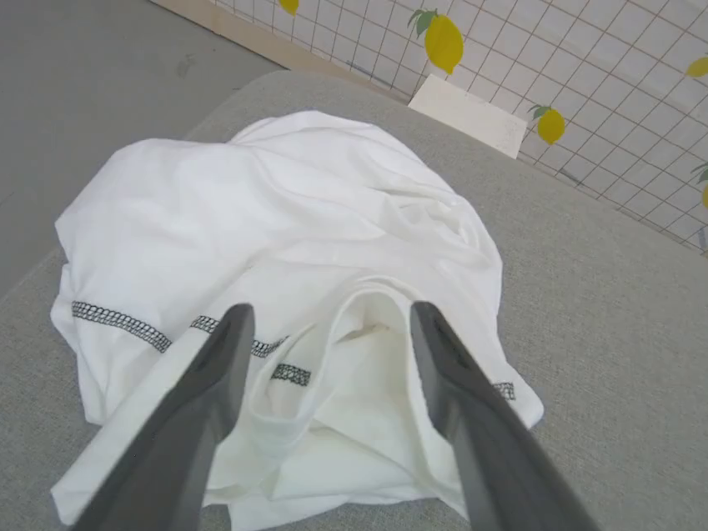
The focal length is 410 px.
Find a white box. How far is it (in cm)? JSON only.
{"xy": [470, 117], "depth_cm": 77.6}
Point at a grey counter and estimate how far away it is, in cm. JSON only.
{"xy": [660, 401], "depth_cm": 25.9}
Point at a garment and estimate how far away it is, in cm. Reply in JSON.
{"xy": [284, 217], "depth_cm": 24.7}
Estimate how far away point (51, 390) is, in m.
0.212
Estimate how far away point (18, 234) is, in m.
0.662
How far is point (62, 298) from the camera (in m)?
0.216
